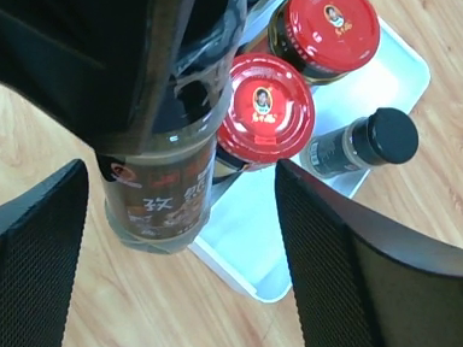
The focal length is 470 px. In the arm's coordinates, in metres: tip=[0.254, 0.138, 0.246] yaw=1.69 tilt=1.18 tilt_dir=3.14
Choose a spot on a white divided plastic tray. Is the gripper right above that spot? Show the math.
White divided plastic tray: at (240, 243)
Going straight down, the gripper lands at: (181, 176)
Gap right in the picture ≈ 0.117 m
Gap up in the picture ≈ -0.015 m
Picture right, in the arm's axes = (cos(yaw), sin(yaw)) = (cos(1.69), sin(1.69)) = (-0.119, 0.993)
Picture up, in the arm's axes = (-sin(yaw), cos(yaw)) = (-0.993, -0.119)
Move = gap right · picture right + gap up · picture up = 0.117 · (-0.119, 0.993) + (-0.015) · (-0.993, -0.119) = (0.001, 0.118) m
New position = tip + move = (0.254, 0.138) + (0.001, 0.118) = (0.255, 0.256) m
Length of the move = √(0.001² + 0.118²) = 0.118 m
Lined up (within 0.02 m)? 0.118 ≥ 0.02, so no
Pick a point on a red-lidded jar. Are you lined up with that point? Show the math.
Red-lidded jar: at (267, 127)
Going straight down, the gripper lands at: (181, 176)
Gap right in the picture ≈ 0.076 m
Gap up in the picture ≈ 0.045 m
Picture right, in the arm's axes = (cos(yaw), sin(yaw)) = (cos(1.69), sin(1.69)) = (-0.119, 0.993)
Picture up, in the arm's axes = (-sin(yaw), cos(yaw)) = (-0.993, -0.119)
Move = gap right · picture right + gap up · picture up = 0.076 · (-0.119, 0.993) + 0.045 · (-0.993, -0.119) = (-0.054, 0.070) m
New position = tip + move = (0.254, 0.138) + (-0.054, 0.070) = (0.200, 0.208) m
Length of the move = √((-0.054)² + 0.070²) = 0.088 m
Lined up (within 0.02 m)? 0.088 ≥ 0.02, so no
